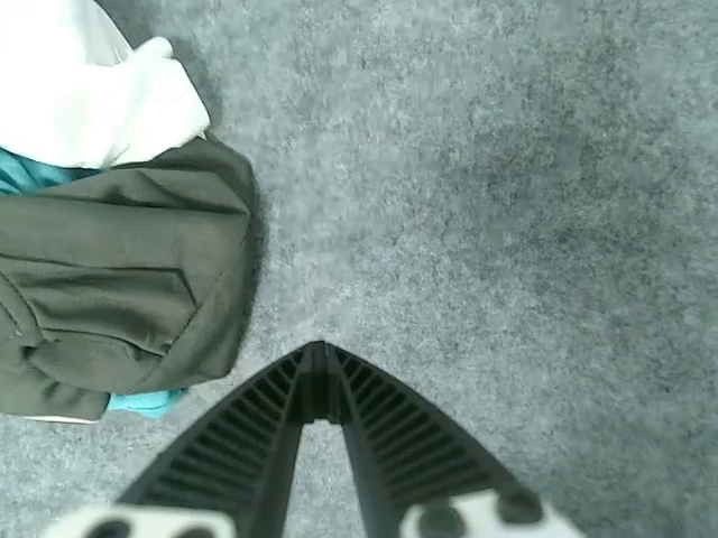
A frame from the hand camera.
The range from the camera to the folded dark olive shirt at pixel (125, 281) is twenty centimetres.
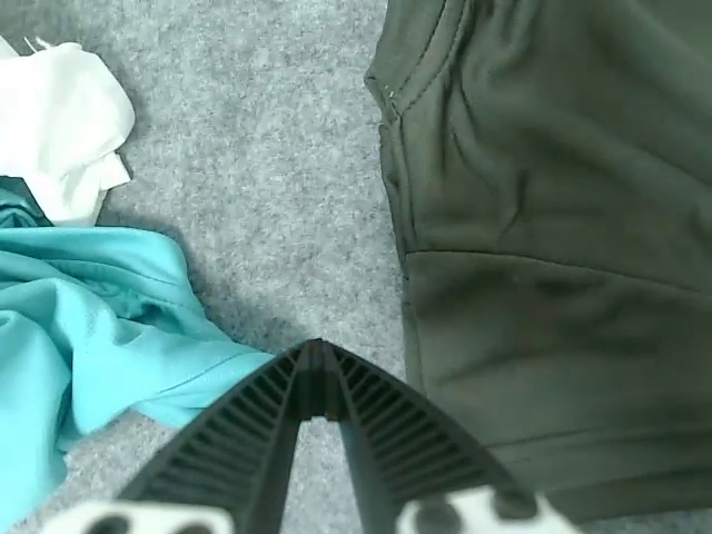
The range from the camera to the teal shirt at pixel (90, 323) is seventeen centimetres.
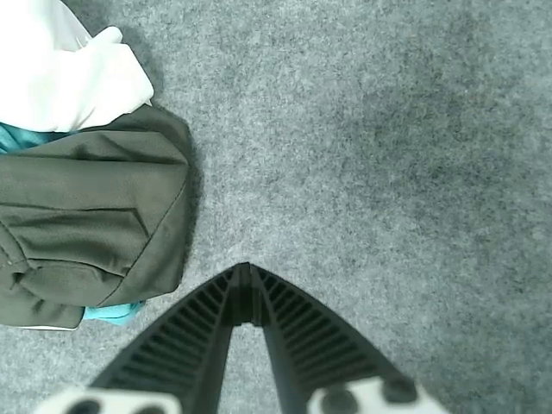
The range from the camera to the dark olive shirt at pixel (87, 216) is twenty centimetres.
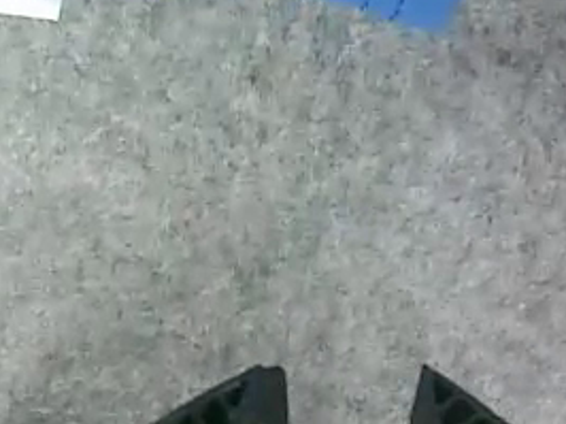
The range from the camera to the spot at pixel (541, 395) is twenty-three centimetres.
